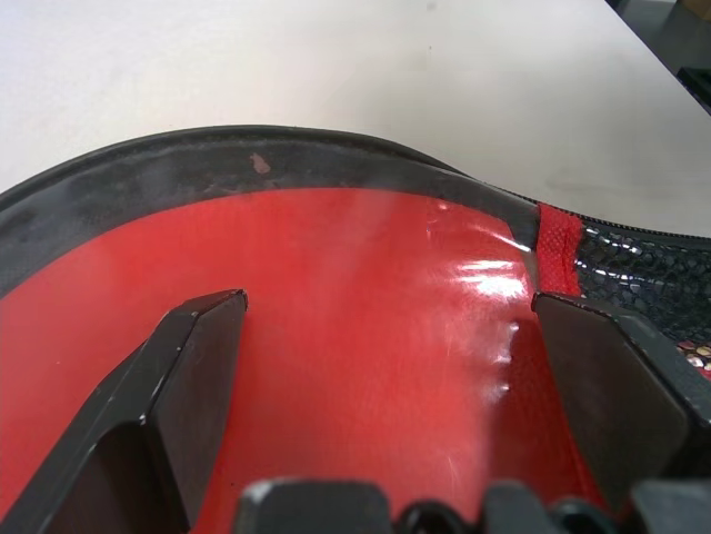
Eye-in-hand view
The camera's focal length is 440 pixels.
Input: how far away is pixel (448,99) from the camera in this shot
[A] 44.9 cm
[B] 21.4 cm
[C] 4.8 cm
[D] 10.2 cm
Output: B
Input: closer one? pixel (164,20) / pixel (380,466)
[A] pixel (164,20)
[B] pixel (380,466)
Output: B
Input: From the camera, how far is pixel (443,108)?
[A] 42.5 cm
[B] 20.8 cm
Output: B
Input: Estimate, in the real 3D scene, the distance from pixel (443,108) to pixel (453,467).
[A] 16.6 cm
[B] 57.1 cm
[C] 30.8 cm
Output: A
Input: How much distance lies between pixel (211,419) and pixel (380,466), point to point?
[A] 2.0 cm
[B] 3.6 cm
Output: B
Input: Along the viewing direction, how far away is pixel (411,170)?
[A] 13.3 cm
[B] 5.3 cm
[C] 8.4 cm
[D] 3.3 cm
Output: A
Input: What is the distance between the camera and pixel (453,467)?
[A] 1.9 cm
[B] 4.2 cm
[C] 9.0 cm
[D] 19.5 cm
Output: C
